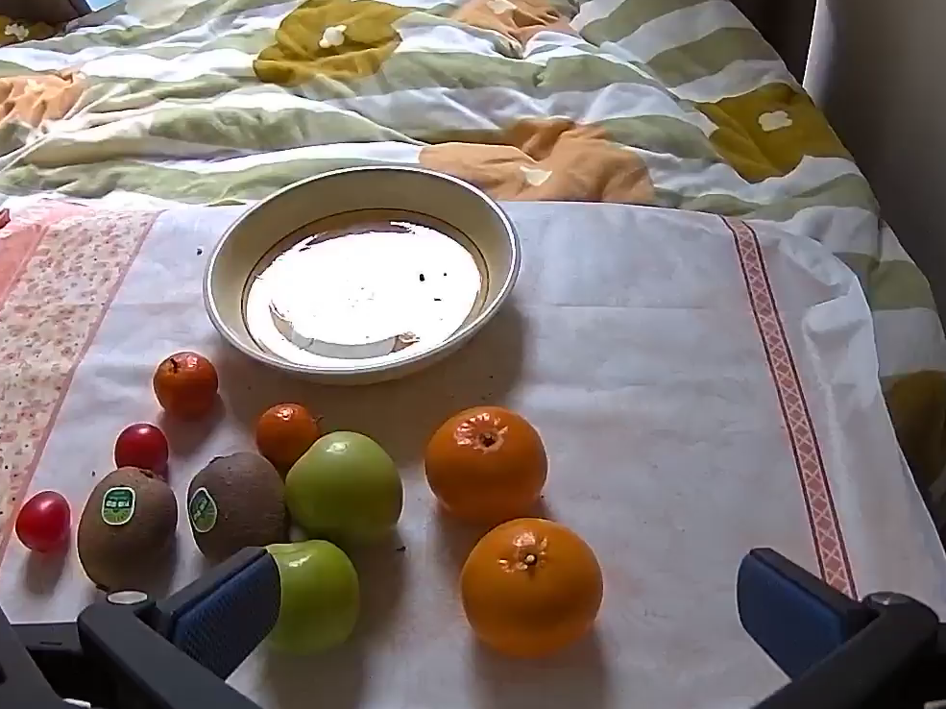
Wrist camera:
Would pushing the large orange @ column 532, row 585 to the left, as seen from the camera, move it toward the green apple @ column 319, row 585?
Answer: Yes.
Is it false that the green apple sits right of the photo's centre?
Answer: Yes.
